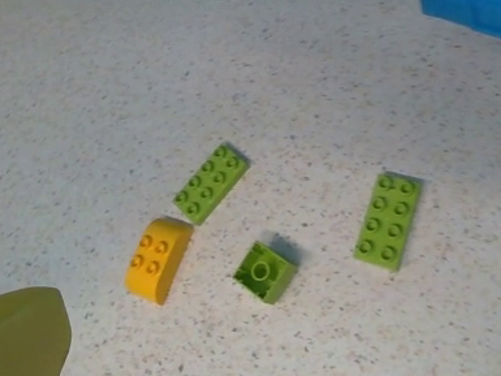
(1) Give me the longest visible dimension of the curved orange brick. Reply in plain English.
Solution: The estimate for the length of the curved orange brick is 6.3 cm.
